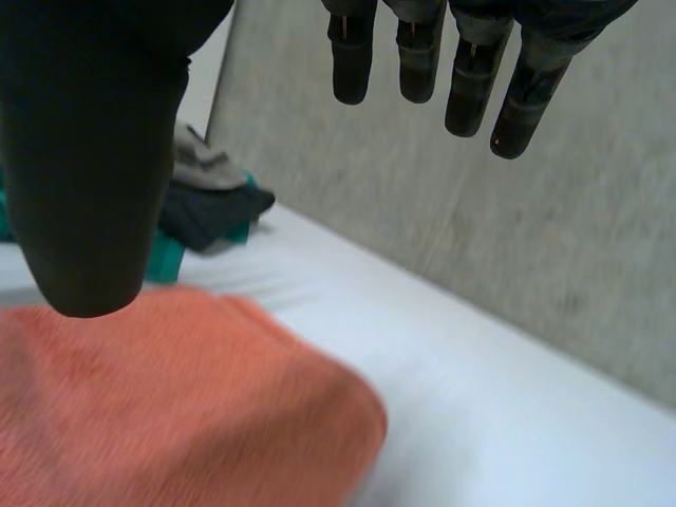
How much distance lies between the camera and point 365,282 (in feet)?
1.869

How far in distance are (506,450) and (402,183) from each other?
45.0 cm

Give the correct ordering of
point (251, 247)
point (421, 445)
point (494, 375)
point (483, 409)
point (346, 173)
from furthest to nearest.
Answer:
point (346, 173) > point (251, 247) > point (494, 375) > point (483, 409) > point (421, 445)

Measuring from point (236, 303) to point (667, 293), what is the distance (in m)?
0.518

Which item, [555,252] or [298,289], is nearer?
[298,289]

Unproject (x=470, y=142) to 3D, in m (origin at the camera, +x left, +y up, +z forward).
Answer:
(-0.203, 0.161, 0.619)

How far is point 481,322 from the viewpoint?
0.578 metres

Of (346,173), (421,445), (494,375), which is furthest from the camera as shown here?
(346,173)

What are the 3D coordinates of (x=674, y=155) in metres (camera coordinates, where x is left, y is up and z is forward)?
(-0.403, 0.112, 0.488)

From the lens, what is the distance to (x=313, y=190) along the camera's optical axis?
0.789 metres

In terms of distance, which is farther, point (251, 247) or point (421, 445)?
point (251, 247)

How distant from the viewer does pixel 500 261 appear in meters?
0.610

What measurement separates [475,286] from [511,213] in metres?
0.121

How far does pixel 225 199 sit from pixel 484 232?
37.5cm

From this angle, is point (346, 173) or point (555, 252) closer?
point (555, 252)

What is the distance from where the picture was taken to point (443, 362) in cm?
42.5

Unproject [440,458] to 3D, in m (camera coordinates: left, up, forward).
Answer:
(-0.075, -0.147, 0.291)

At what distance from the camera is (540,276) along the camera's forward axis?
581mm

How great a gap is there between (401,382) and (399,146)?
430mm

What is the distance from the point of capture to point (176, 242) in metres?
0.464

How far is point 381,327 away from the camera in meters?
0.452

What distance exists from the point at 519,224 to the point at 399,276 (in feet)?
0.621

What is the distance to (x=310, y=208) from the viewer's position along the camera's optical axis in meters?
0.796
